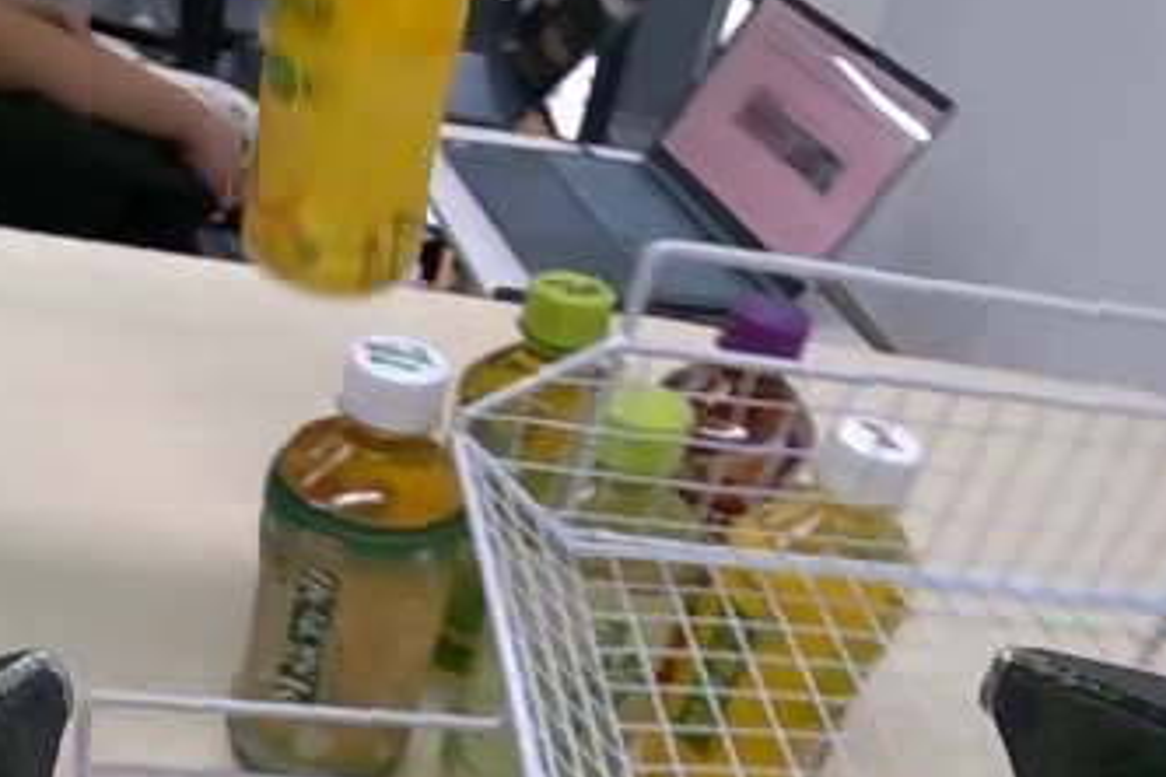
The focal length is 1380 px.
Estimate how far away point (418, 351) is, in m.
0.382
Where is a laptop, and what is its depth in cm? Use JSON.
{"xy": [796, 131], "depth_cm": 117.1}
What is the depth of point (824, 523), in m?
0.398
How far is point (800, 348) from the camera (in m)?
0.439
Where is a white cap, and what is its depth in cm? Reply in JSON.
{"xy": [393, 376], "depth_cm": 36.8}
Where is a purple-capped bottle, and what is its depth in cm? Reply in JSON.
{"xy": [751, 446], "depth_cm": 37.6}
